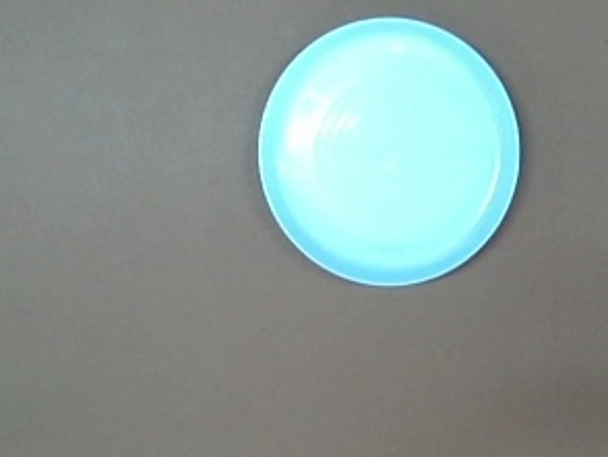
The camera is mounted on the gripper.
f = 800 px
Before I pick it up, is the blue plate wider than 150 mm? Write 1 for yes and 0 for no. 1
